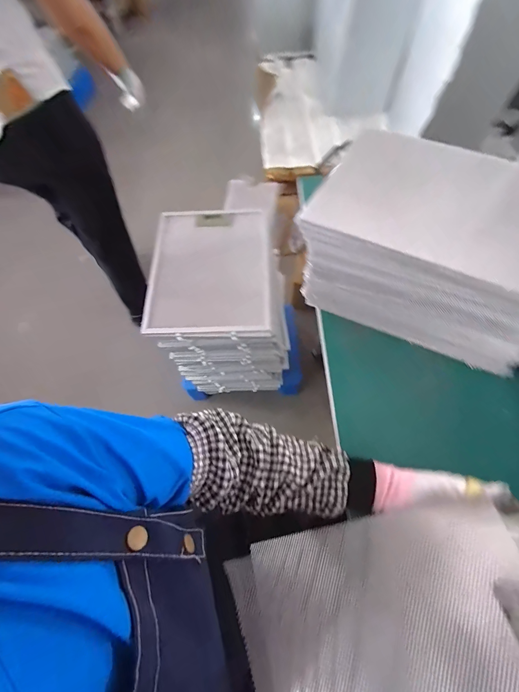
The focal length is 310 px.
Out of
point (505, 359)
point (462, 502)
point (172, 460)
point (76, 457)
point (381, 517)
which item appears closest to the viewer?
point (76, 457)

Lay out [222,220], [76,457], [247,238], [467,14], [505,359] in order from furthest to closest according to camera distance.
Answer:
[467,14] → [222,220] → [247,238] → [505,359] → [76,457]

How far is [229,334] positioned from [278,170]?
173.9 centimetres

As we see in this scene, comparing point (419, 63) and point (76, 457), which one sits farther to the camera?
point (419, 63)

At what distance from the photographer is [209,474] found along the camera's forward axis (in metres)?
0.335

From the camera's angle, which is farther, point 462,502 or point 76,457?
point 462,502

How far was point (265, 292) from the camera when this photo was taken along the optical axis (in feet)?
2.205

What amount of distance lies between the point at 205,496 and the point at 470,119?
2.158m

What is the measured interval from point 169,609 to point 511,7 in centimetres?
197.9

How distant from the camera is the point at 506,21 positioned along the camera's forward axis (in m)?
1.173

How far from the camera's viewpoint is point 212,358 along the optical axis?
0.775m

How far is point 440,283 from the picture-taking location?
1.334ft

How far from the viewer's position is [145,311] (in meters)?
0.626

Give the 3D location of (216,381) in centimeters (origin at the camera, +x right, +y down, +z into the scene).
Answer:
(-13.2, 10.9, 94.7)

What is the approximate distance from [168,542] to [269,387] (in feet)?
2.480

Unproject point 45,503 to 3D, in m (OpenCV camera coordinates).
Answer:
(-0.131, 0.096, 0.187)

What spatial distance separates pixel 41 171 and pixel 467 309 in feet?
3.770

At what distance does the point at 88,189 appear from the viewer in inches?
42.69

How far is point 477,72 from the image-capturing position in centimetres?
135.2

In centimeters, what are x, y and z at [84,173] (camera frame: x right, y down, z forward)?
(-57.7, -56.8, 100.9)

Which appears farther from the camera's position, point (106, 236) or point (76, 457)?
point (106, 236)

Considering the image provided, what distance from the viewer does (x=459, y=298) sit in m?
0.415

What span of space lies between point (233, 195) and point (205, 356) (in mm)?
1539
